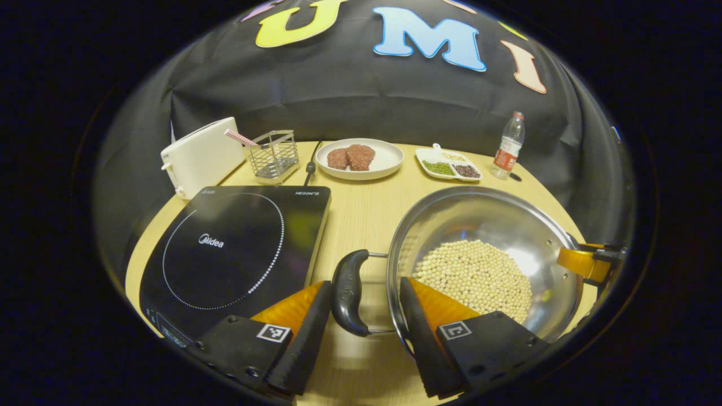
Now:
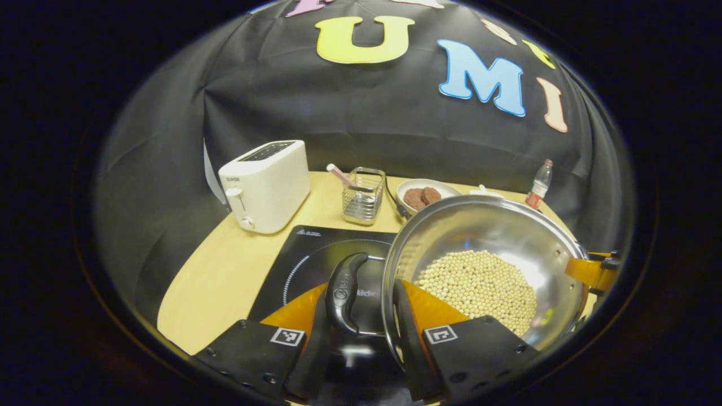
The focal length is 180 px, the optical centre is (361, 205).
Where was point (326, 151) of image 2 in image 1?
[265, 123]
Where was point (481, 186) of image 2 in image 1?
[436, 145]
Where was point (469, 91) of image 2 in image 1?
[409, 48]
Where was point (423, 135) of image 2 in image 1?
[357, 95]
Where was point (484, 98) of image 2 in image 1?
[429, 53]
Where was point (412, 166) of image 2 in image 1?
[349, 129]
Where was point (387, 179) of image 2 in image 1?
[322, 145]
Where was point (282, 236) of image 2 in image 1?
hidden
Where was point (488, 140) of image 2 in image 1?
[439, 95]
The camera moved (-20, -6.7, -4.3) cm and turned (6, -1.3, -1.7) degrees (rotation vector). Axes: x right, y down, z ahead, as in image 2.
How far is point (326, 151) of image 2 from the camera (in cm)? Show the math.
Same point in image 1: (265, 123)
Lens distortion: too large to triangulate
Depth ~ 61.2 cm
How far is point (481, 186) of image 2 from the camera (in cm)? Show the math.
Same point in image 1: (436, 145)
Lens distortion: too large to triangulate
Depth ~ 58.1 cm
